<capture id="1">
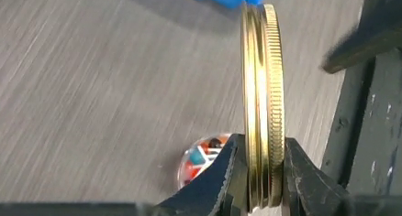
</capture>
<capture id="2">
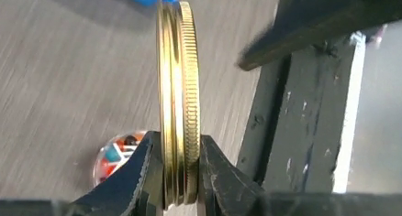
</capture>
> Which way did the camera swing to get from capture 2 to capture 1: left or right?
Left
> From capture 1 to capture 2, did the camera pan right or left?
Right
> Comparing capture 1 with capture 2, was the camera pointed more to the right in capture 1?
No
